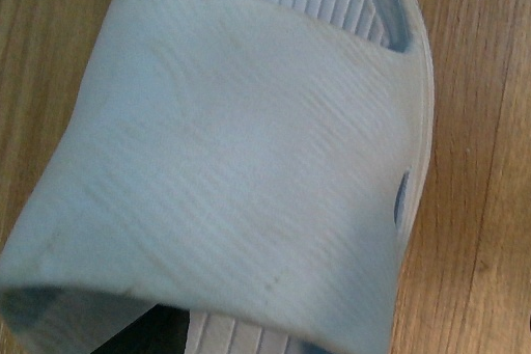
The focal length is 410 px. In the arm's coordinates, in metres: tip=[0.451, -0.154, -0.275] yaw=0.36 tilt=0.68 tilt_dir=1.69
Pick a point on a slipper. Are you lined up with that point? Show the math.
Slipper: pixel (233, 178)
Where the gripper would land if lowered vertically: (359, 306)
Gap right in the picture: about -0.031 m
Gap up in the picture: about 0.026 m
Picture right, in the arm's axes = (cos(yaw), sin(yaw)) = (cos(0.36), sin(0.36)) = (0.936, 0.352)
Picture up, in the arm's axes = (-sin(yaw), cos(yaw)) = (-0.352, 0.936)
Move = gap right * picture right + gap up * picture up = -0.031 * (0.936, 0.352) + 0.026 * (-0.352, 0.936) = (-0.038, 0.013) m
Goal = tip + move = (0.451, -0.154) + (-0.038, 0.013) = (0.413, -0.141) m
Distance to move = sqrt((-0.038)^2 + 0.013^2) = 0.040 m
Lined up (within 0.02 m)? 0.040 >= 0.02, so no
